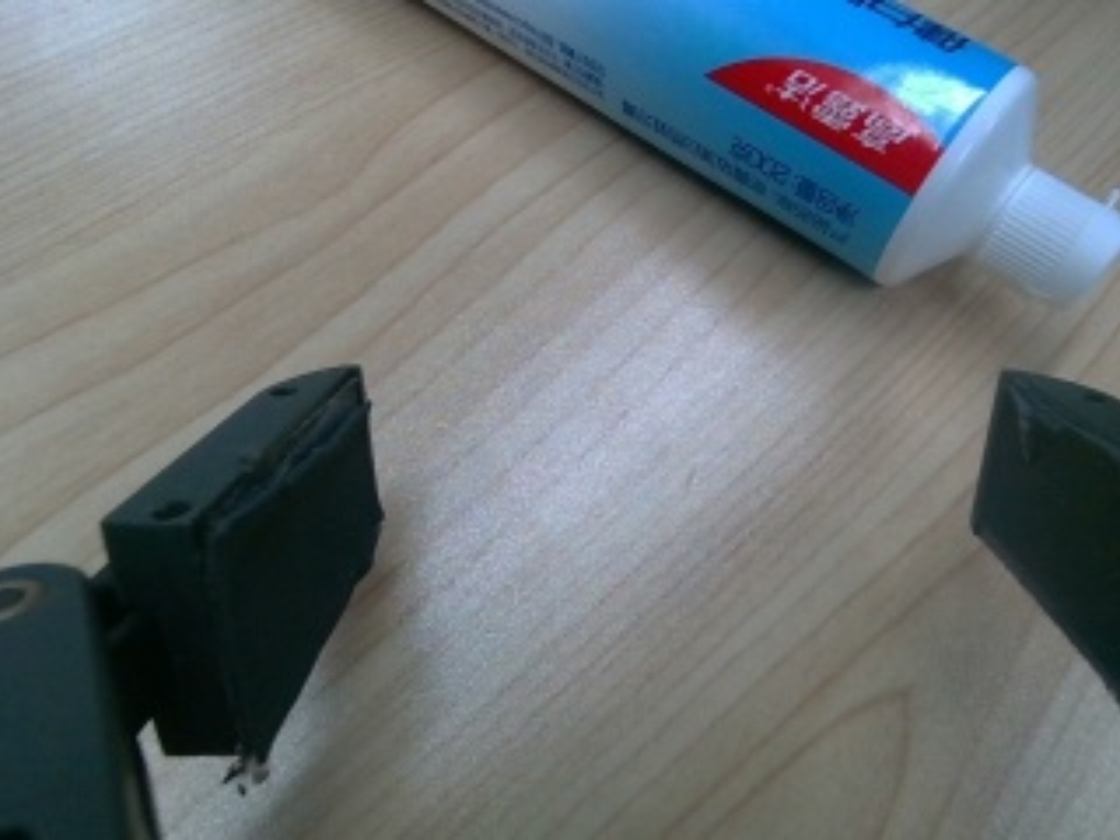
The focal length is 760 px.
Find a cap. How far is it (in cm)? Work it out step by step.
Location: (1055, 236)
Endpoints: (1002, 207), (1111, 261)
Size in the image = √((1111 - 1002)² + (261 - 207)²) = 122 px
True size ≈ 1.7 cm
Distance from the camera = focal length × true size / size in the image = 760 × 1.7 / 122 = 10.6 cm
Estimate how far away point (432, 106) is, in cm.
14.5
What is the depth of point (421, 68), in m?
0.149
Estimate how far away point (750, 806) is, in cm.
9.8
